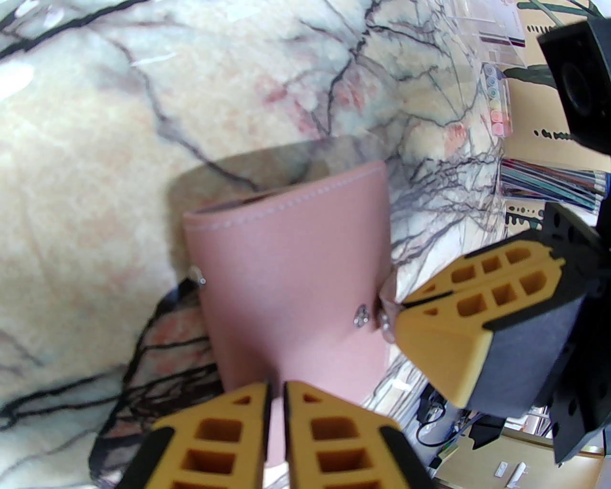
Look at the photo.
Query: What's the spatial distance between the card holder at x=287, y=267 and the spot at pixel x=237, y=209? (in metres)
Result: 0.021 metres
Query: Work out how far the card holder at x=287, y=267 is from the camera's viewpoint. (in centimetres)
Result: 8.3 centimetres
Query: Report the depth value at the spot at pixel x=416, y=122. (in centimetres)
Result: 15.6 centimetres
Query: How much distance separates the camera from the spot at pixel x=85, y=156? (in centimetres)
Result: 6.0 centimetres
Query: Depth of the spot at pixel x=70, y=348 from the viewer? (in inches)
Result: 2.4 inches
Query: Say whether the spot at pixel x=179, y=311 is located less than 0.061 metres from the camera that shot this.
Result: no
